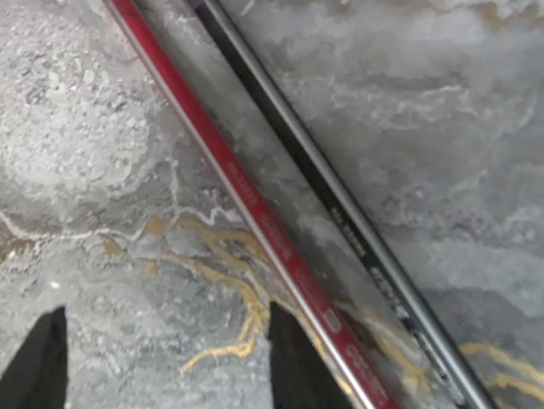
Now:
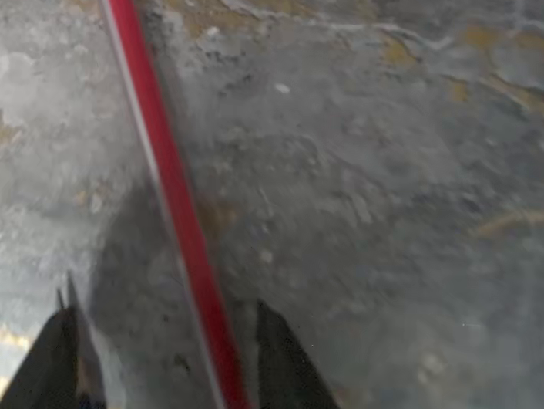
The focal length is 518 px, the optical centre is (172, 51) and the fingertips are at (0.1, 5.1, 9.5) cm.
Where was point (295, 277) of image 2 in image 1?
out of view
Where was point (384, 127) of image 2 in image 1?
[115, 301]
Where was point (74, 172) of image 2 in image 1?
out of view
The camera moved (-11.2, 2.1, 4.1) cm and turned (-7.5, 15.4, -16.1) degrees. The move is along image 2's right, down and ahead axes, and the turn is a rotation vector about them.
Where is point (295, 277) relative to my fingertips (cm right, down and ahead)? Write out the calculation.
Match in image 1: out of view, so can't triangulate
Depth by eye ~ 10.2 cm
Right of the camera ~ 2.4 cm
Down from the camera ~ 4.1 cm
From the fingertips = (right, down, depth) - fingertips = (2.4, 4.1, 10.2) - (0.1, 5.1, 9.5) = (2.3, -1.0, 0.7) cm
If I closed now, would that point be between the fingertips? maybe
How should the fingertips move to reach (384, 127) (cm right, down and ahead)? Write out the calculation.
Match in image 1: (115, 301)
Lens distortion: small
Without the rotation = (115, 301) rotated by (7.5, -15.4, 16.1) degrees = (-87, 194)
Disparity in x = -87 - 384 = -471 px
Pixels from centre = -87 - 172 = -259 px
Depth = (focal length * move right - pixels from centre * move ahead) / disparity = (518 * (-11.2) - (-259) * 4.1) / (-471) = (-5801.6 - (-1061.9)) / (-471) = -4739.7 / (-471) = 10.1 cm
Right of the camera = (x - centre x) * depth / focal length = (384 - 172) * 10.1 / 518 = 4.1 cm
Down from the camera = (y - centre y) * depth / focal length = (127 - 51) * 10.1 / 518 = 1.5 cm
From the fingertips = (right, down, depth) - fingertips = (4.1, 1.5, 10.1) - (0.1, 5.1, 9.5) = (4.0, -3.6, 0.6) cm
If I closed now, would that point be between the fingertips? no
